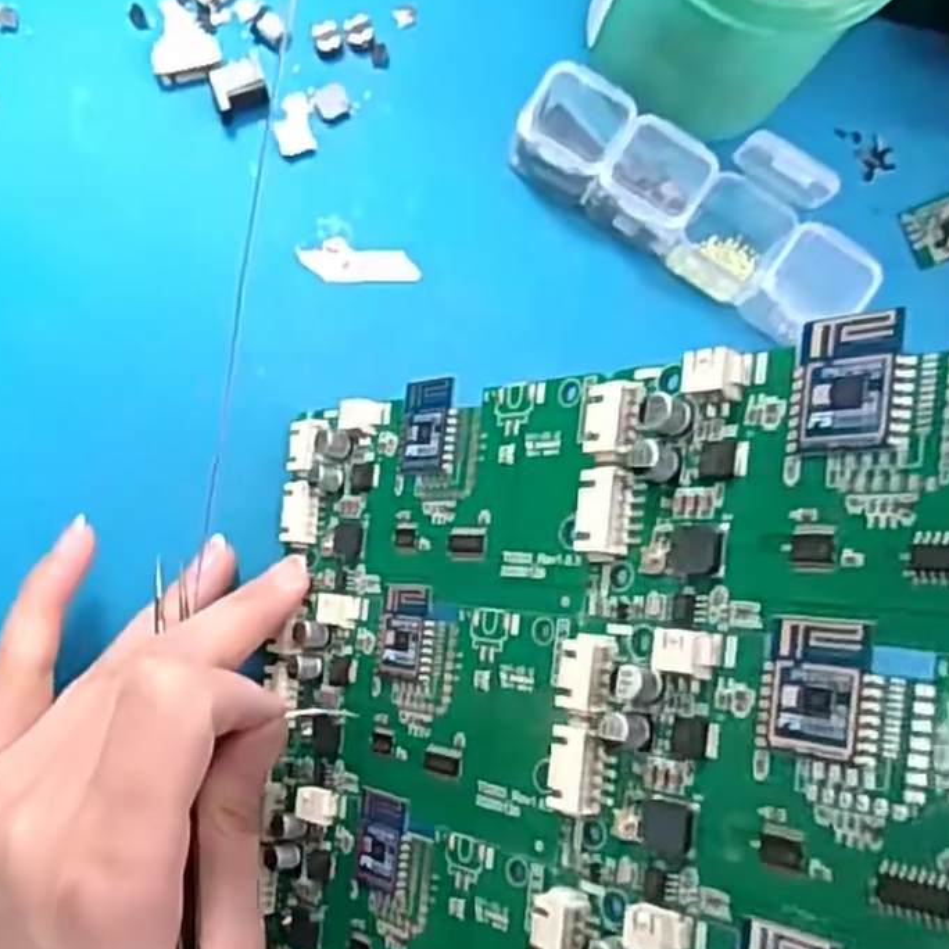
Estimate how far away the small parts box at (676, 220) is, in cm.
25.0
